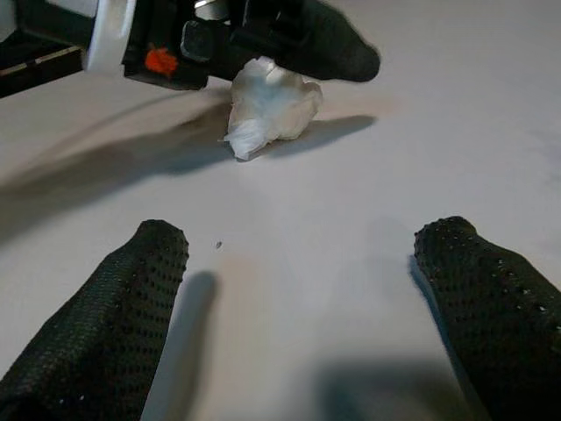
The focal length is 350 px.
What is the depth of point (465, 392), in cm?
7.4
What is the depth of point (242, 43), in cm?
14.4
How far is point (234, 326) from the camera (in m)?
0.10
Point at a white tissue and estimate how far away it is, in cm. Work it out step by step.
Location: (275, 105)
Opposite edges: (243, 159), (288, 71)
Size in the image = √((288 − 243)² + (159 − 71)²) = 99 px
Physical size ≈ 4.7 cm
Depth = focal length × physical size ÷ size in the image = 350 × 4.7 ÷ 99 = 16.6 cm
